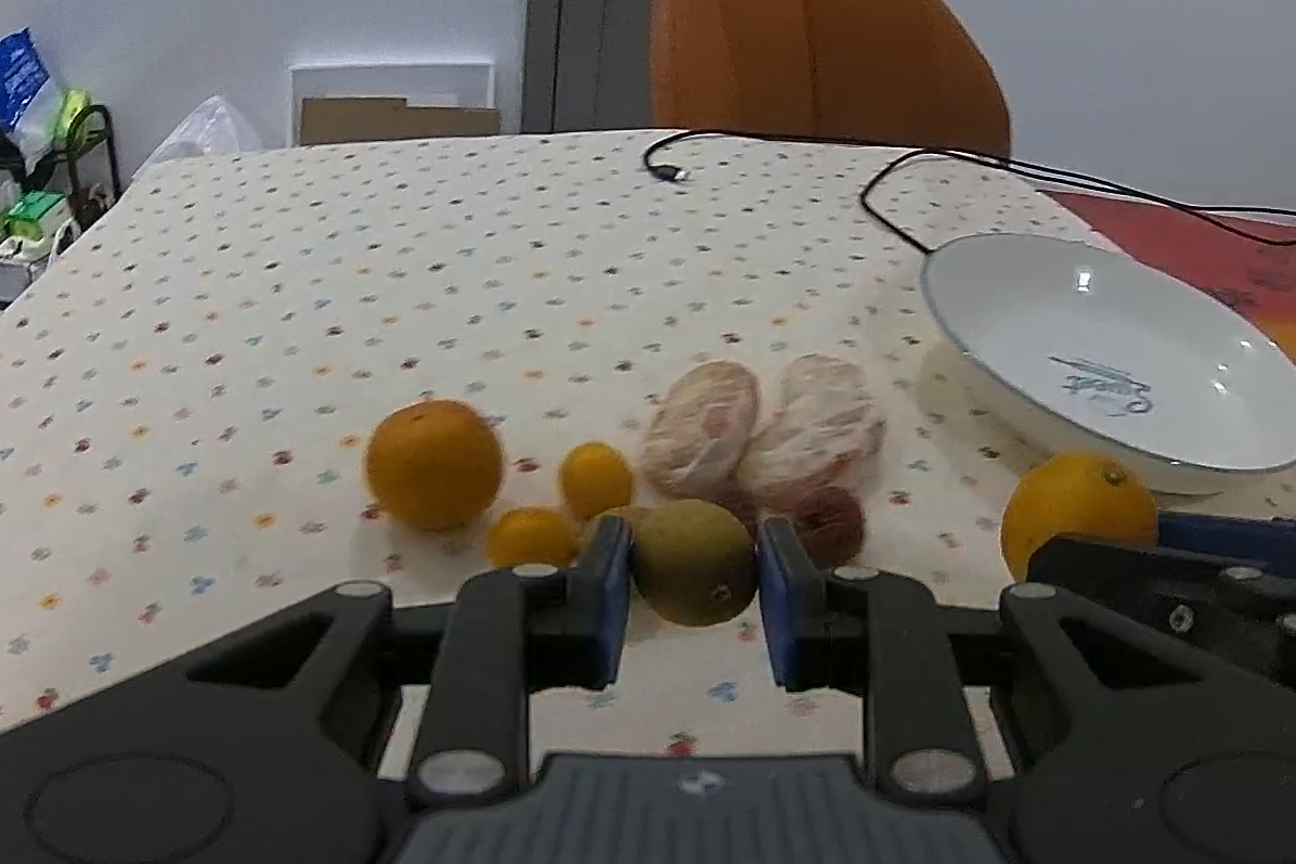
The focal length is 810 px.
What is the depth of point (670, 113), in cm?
64.6
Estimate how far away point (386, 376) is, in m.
0.31
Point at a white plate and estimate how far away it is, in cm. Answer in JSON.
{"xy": [1096, 352], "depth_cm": 38.2}
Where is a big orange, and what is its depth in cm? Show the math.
Pixel: (433, 461)
Opposite edges: (433, 401), (433, 529)
Size in the image = 529 - 401 = 128 px
Physical size ≈ 3.9 cm
Depth = focal length × physical size / size in the image = 810 × 3.9 / 128 = 24.7 cm
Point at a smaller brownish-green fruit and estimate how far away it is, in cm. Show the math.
Pixel: (692, 549)
Opposite edges: (694, 500), (694, 626)
Size in the image = 626 - 500 = 126 px
Physical size ≈ 2.4 cm
Depth = focal length × physical size / size in the image = 810 × 2.4 / 126 = 15.4 cm
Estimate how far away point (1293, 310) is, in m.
0.51
